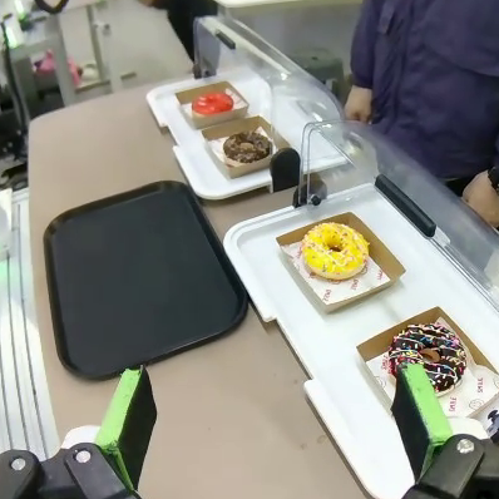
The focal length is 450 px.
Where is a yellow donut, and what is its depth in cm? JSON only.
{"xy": [334, 248], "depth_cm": 63.9}
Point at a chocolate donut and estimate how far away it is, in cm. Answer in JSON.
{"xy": [245, 148], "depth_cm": 81.2}
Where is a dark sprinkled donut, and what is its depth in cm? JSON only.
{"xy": [445, 371], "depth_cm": 48.2}
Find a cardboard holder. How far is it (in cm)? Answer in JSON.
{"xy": [381, 255], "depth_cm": 63.3}
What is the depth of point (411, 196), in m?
0.494
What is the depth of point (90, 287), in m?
0.608
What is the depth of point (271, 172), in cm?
75.0
